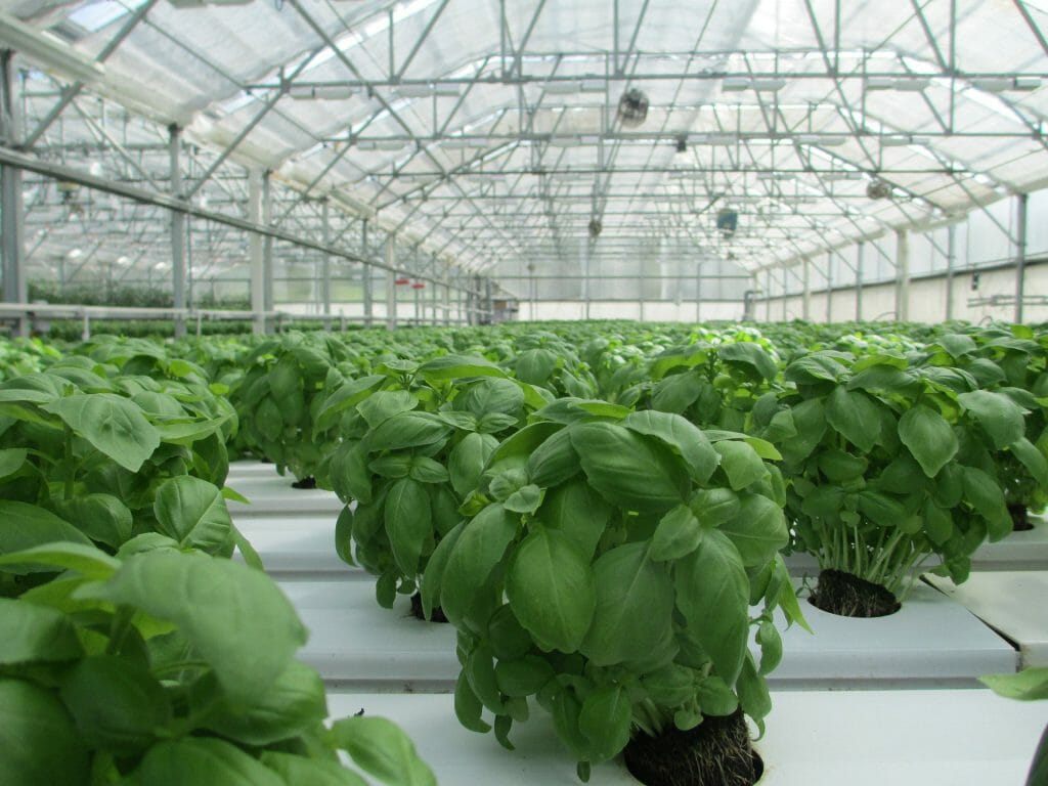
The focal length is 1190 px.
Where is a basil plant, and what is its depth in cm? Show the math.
Location: (416, 459)
Edge pixels: (356, 563), (470, 357)
Size in pixels = sqrt((470 - 356)**2 + (563 - 357)**2) = 235 px
True size ~ 14.1 cm
Distance = focal length * true size / size in pixels = 1190 * 14.1 / 235 = 71.4 cm
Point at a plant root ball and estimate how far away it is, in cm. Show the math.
Location: (853, 597)
Edge pixels: (816, 587), (900, 606)
Size in pixels = sqrt((900 - 816)**2 + (606 - 587)**2) = 86 px
True size ~ 5.9 cm
Distance = focal length * true size / size in pixels = 1190 * 5.9 / 86 = 81.6 cm
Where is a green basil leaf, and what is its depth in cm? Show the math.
Location: (216, 613)
Edge pixels: (124, 563), (292, 655)
Size in pixels = sqrt((292 - 124)**2 + (655 - 563)**2) = 192 px
True size ~ 5.9 cm
Distance = focal length * true size / size in pixels = 1190 * 5.9 / 192 = 36.6 cm
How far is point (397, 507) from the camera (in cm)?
68.2
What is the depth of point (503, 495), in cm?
54.8
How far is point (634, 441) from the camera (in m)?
0.53
